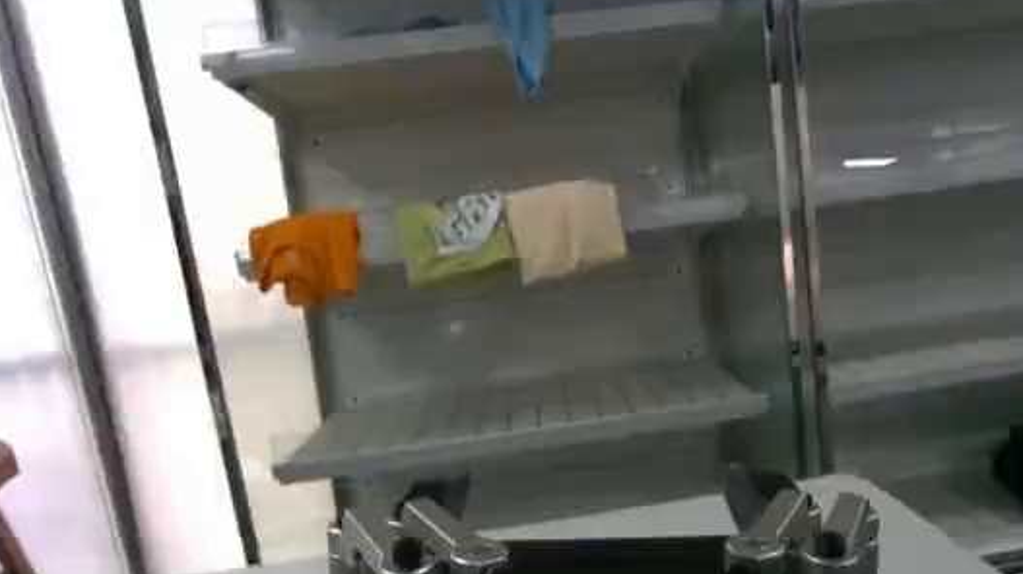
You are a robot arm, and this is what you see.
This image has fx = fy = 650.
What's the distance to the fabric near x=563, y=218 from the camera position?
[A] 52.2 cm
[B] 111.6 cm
[B] 111.6 cm
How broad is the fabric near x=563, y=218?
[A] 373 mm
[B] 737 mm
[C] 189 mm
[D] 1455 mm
[C] 189 mm
